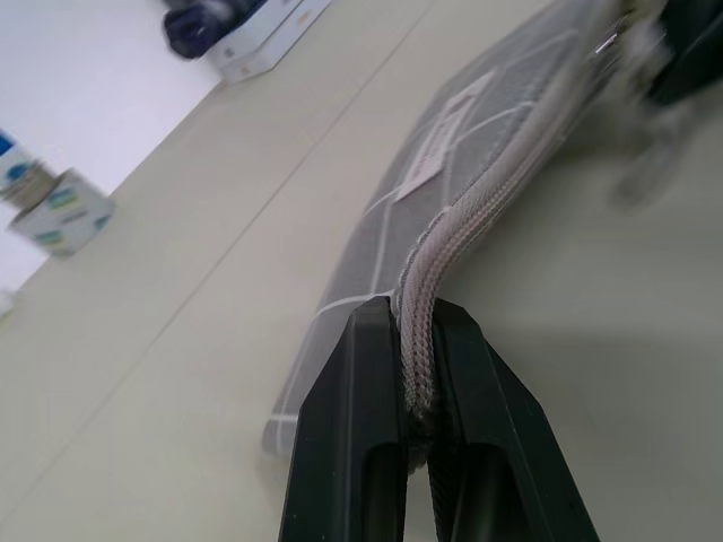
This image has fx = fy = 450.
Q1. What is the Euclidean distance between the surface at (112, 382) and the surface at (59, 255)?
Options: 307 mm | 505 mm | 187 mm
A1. 307 mm

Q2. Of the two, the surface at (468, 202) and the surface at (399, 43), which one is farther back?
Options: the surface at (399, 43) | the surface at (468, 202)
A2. the surface at (399, 43)

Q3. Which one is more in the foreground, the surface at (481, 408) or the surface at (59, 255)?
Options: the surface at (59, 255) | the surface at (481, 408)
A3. the surface at (481, 408)

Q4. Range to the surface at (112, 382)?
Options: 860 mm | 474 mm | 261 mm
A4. 261 mm

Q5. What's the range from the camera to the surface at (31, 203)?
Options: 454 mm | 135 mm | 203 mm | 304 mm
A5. 454 mm

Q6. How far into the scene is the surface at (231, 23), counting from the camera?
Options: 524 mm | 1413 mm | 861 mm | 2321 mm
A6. 524 mm

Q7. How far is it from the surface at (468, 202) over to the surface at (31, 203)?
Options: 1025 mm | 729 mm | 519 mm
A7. 519 mm

